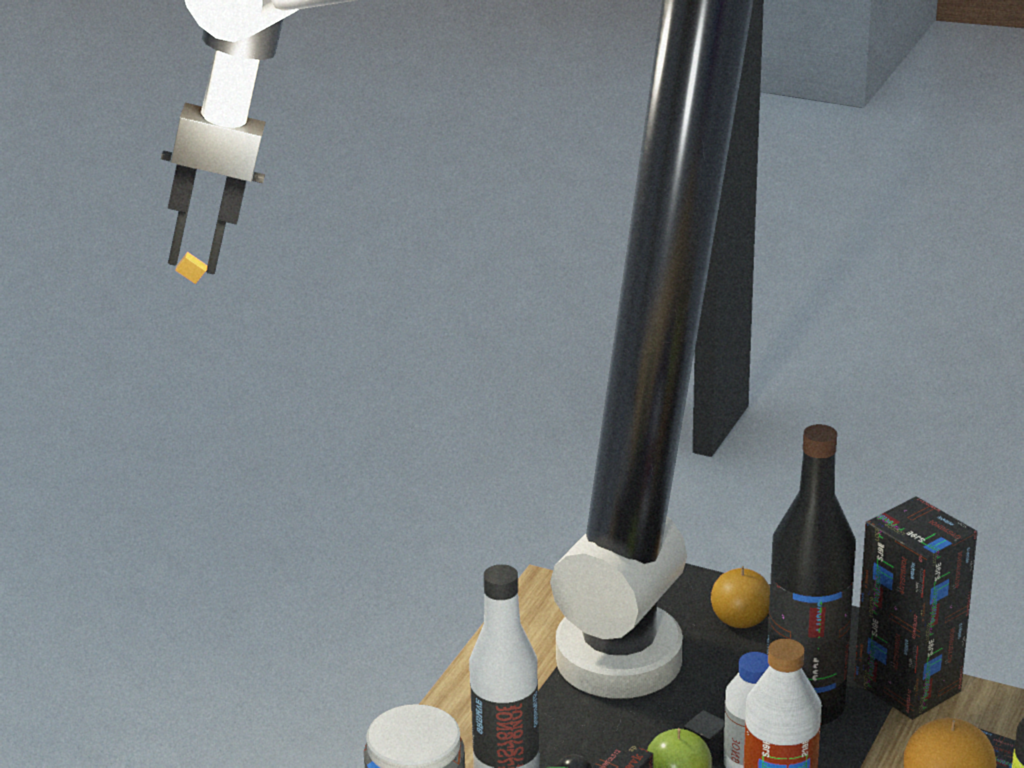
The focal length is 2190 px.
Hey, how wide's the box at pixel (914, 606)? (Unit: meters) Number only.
0.10

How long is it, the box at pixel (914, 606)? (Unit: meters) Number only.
0.20

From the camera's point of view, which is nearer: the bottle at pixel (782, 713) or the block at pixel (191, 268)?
bottle

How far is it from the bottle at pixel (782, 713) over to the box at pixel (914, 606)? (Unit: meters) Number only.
0.22

